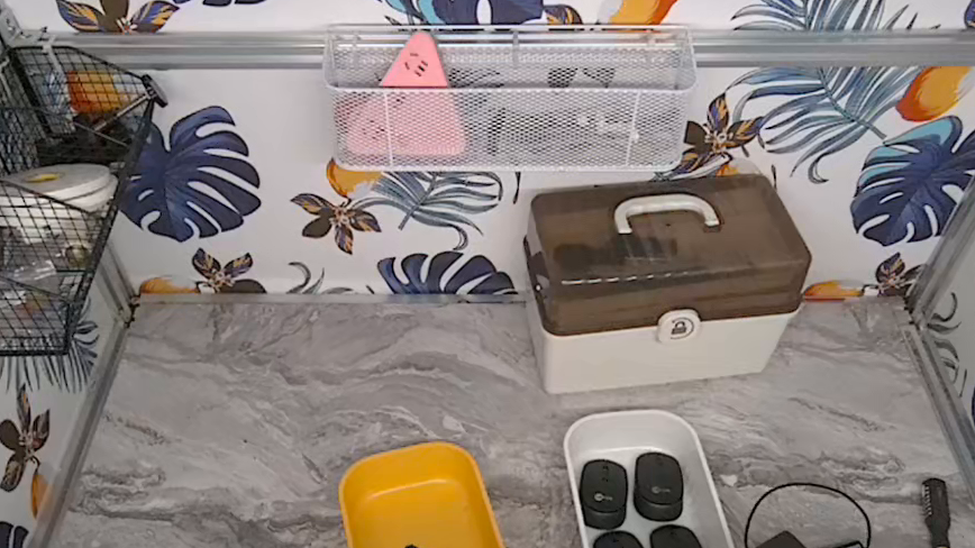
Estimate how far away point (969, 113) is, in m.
1.04
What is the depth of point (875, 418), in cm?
110.3
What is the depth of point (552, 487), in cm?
103.9
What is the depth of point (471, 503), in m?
1.00
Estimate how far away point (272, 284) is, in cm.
126.1
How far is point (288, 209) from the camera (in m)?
1.16
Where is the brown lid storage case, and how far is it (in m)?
(664, 280), 0.958 m
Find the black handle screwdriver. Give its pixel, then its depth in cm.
(937, 490), 100.4 cm
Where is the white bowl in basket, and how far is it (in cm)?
(47, 197), 81.0 cm
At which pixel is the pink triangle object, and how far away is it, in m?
(407, 112), 0.891 m
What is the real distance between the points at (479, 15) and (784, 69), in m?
0.37
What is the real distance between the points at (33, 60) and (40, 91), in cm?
5.3
